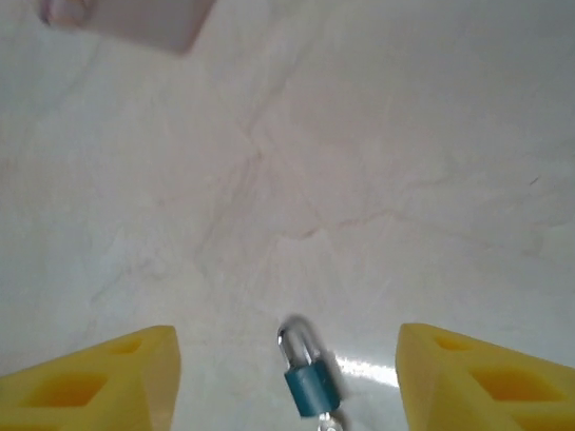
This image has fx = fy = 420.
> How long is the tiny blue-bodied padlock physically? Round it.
5 centimeters
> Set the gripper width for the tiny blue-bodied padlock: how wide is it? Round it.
2 centimeters
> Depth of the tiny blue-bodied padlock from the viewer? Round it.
21 centimeters
